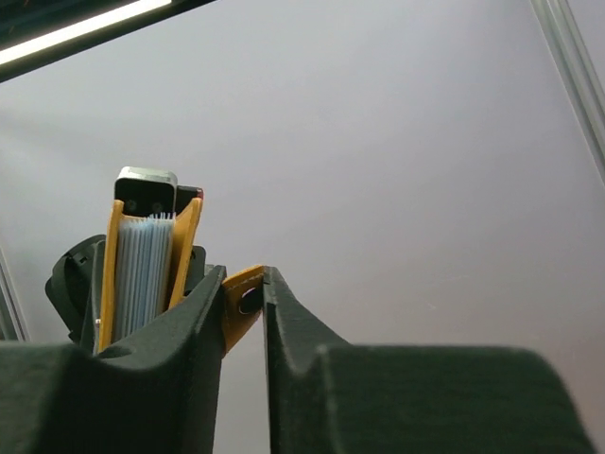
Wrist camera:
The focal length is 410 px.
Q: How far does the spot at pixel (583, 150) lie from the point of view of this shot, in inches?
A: 28.5
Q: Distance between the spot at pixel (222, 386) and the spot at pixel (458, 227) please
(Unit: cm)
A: 47.0
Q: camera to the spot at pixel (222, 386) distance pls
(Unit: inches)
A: 26.0
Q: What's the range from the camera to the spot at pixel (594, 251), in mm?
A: 719
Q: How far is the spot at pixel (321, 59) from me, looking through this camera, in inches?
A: 27.3
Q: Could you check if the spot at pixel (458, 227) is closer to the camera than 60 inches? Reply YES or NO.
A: YES
